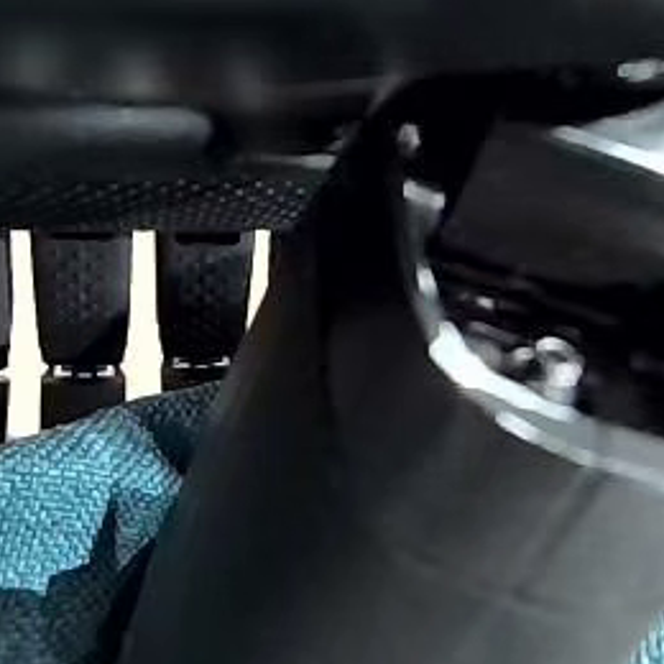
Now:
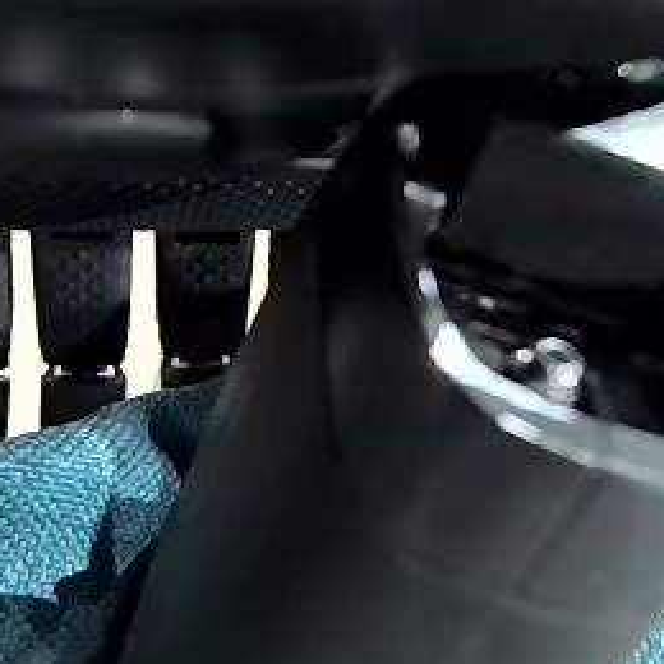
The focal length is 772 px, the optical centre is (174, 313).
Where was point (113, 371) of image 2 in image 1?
on the gripper
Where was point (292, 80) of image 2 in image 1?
on the gripper
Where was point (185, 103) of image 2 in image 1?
on the gripper
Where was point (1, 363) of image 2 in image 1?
on the gripper
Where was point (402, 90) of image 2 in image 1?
on the gripper
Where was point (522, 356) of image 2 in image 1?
on the gripper
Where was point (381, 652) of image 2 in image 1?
on the gripper
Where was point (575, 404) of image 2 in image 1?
on the gripper
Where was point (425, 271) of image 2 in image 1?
on the gripper
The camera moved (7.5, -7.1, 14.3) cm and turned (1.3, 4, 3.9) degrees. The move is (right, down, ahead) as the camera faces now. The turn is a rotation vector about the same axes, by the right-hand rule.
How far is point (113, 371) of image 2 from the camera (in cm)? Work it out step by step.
Match in image 1: it moves with the camera, so can't triangulate
Depth ≈ 15.7 cm
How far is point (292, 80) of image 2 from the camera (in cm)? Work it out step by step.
Match in image 1: it moves with the camera, so can't triangulate
Depth ≈ 6.1 cm
